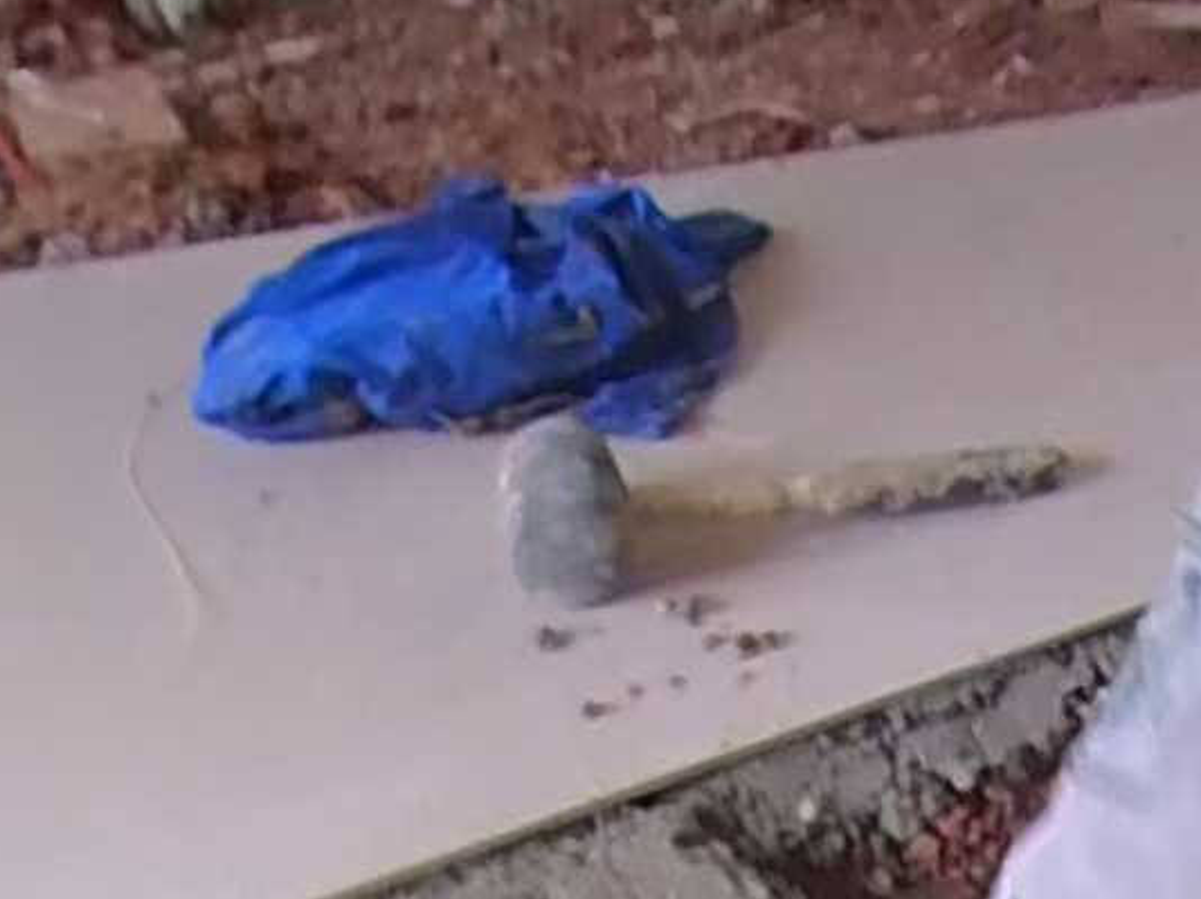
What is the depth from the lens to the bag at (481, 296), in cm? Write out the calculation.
Opposite edges: (206, 336), (738, 332)
Actual size parallel to the image plane ≈ 32.1 cm
Size in the image = √((738 − 206)² + (336 − 332)²) = 532 px
Focal length ≈ 1660 px
Depth = focal length × actual size ÷ size in the image = 1660 × 32.1 ÷ 532 = 100.2 cm
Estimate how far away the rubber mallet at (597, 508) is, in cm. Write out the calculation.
Opposite edges: (505, 447), (1064, 483)
Actual size parallel to the image plane ≈ 28.1 cm
Size in the image = √((1064 − 505)² + (483 − 447)²) = 560 px
Depth = focal length × actual size ÷ size in the image = 1660 × 28.1 ÷ 560 = 83.3 cm
